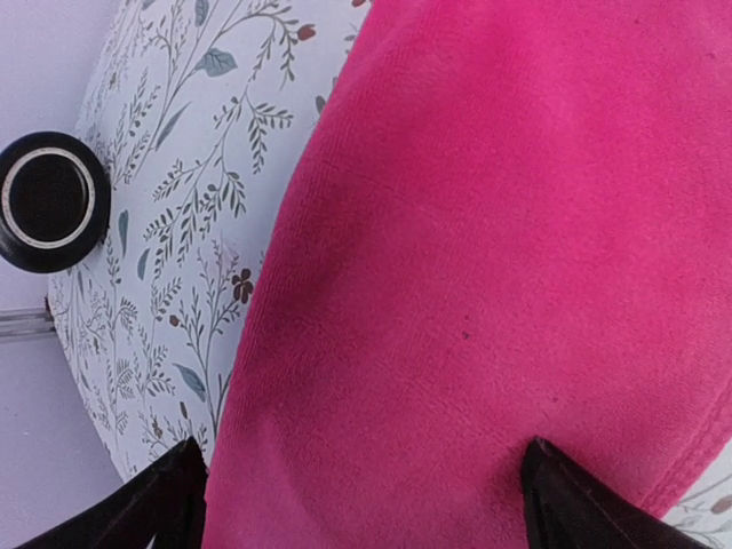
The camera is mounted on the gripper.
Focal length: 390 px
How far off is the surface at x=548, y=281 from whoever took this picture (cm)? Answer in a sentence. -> The surface at x=548, y=281 sits about 8.7 cm away.
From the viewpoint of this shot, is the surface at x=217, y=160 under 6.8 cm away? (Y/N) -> N
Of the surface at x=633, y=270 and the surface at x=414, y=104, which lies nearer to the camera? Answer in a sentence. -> The surface at x=633, y=270 sits closer.
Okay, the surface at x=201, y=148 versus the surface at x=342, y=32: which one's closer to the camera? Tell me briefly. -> the surface at x=342, y=32
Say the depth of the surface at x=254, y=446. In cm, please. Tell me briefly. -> 14.6 cm, roughly.
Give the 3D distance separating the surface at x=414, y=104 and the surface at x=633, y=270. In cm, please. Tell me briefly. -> Around 7.1 cm.
